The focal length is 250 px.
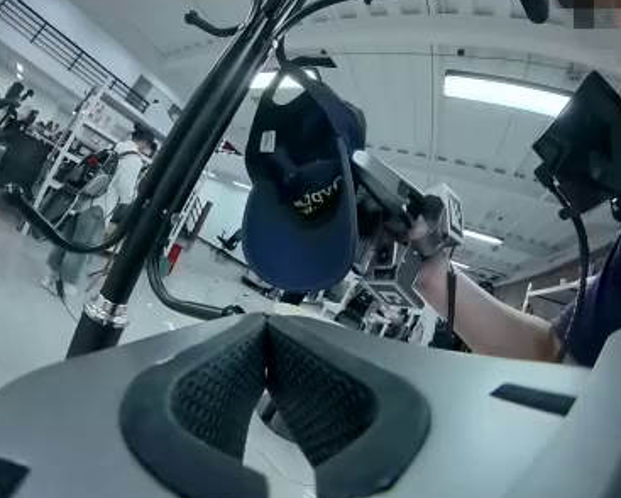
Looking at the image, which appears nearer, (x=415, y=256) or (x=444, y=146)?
(x=415, y=256)

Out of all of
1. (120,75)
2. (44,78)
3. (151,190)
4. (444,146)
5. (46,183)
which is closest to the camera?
(151,190)

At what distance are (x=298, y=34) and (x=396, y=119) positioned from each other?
1388 millimetres

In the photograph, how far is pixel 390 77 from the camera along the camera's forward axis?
76.06 inches

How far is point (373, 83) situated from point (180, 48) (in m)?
2.370

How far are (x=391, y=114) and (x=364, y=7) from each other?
1239 millimetres

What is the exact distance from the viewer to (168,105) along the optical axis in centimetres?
629.0

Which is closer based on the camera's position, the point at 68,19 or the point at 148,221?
the point at 148,221

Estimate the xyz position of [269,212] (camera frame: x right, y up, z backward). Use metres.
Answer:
(-0.044, 0.039, -0.275)

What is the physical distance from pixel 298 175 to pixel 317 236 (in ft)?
0.228

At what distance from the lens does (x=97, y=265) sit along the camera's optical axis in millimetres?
2241

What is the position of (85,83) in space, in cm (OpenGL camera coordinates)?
(-607.1, 428.5, -431.5)

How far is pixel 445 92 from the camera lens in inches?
57.60

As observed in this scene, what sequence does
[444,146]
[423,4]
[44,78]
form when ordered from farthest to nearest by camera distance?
[44,78] > [444,146] > [423,4]

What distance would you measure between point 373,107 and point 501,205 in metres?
2.370

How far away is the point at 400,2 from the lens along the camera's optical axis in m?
1.198

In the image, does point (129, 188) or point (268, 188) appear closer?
point (268, 188)

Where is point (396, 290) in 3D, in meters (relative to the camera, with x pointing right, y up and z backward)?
(0.092, -0.046, -0.280)

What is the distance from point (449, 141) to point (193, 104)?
297.2cm

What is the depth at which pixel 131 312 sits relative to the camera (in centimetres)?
197.4

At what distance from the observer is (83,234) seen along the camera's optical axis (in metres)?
1.433

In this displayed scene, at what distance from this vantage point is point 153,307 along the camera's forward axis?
7.655 ft

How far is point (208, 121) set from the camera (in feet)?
0.740
